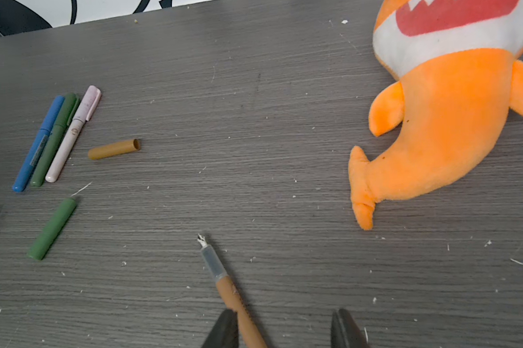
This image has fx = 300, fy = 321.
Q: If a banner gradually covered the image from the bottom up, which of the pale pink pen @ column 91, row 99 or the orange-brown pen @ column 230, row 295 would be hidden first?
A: The orange-brown pen.
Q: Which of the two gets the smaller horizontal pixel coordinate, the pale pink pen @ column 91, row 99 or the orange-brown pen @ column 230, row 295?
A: The pale pink pen.
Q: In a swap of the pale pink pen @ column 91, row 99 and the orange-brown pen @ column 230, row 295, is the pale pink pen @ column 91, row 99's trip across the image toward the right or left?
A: Right.
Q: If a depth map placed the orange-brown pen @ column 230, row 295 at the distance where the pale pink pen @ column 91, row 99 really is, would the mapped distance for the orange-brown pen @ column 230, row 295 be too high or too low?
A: Too high.
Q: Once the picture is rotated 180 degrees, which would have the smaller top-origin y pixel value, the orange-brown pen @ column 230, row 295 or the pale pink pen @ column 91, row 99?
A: The orange-brown pen.
